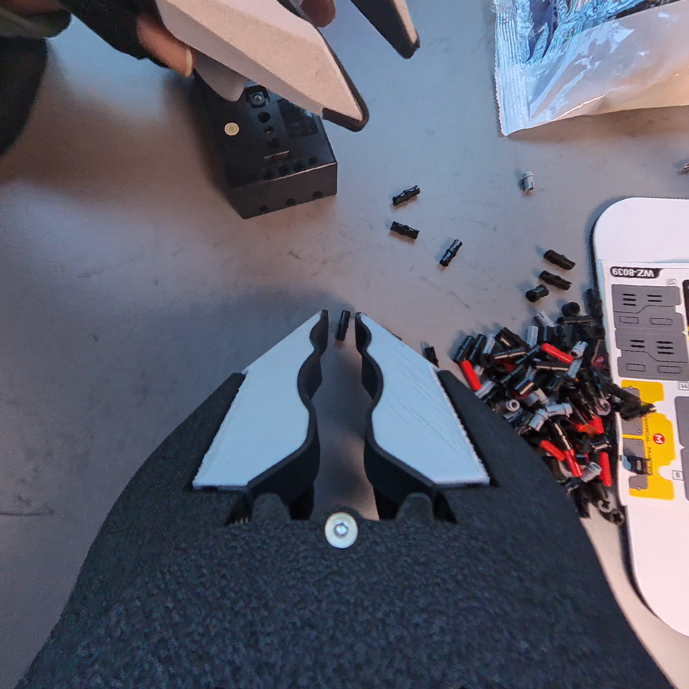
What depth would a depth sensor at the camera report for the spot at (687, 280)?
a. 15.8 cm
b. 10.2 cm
a
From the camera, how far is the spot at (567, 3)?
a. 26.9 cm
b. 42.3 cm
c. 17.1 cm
c
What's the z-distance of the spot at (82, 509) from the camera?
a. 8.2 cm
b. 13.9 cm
b
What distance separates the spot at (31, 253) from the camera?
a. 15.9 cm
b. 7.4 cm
a
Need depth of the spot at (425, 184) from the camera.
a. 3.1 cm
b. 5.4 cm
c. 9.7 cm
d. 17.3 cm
d
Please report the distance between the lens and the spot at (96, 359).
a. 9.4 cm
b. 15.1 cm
b
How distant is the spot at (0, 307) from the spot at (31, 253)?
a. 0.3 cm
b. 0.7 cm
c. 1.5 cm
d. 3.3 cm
d
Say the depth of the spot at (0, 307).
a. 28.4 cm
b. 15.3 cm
b
